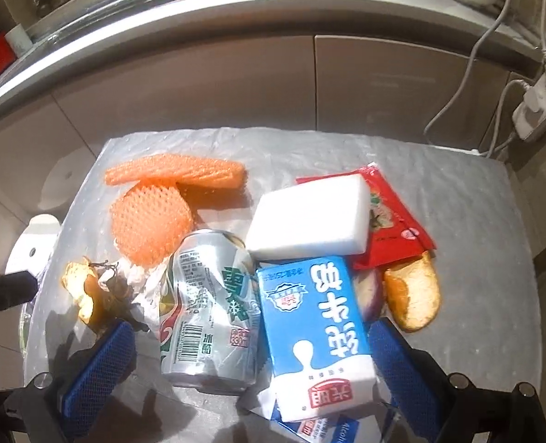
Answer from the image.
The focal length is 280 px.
From the camera's viewpoint, the farther of the blue-and-white carton near (314, 330) and the spot at (74, 141) is the spot at (74, 141).
The plain white block near (309, 217) appears at a camera distance of 20.9 cm.
When the red packet near (394, 215) and the spot at (332, 332) are compared by camera distance, the farther is the red packet near (394, 215).
Measured from the camera, the farther of the spot at (172, 26) and the silver can near (208, 307) is the spot at (172, 26).
As for the spot at (37, 256) and the spot at (155, 269), the farther away is the spot at (37, 256).
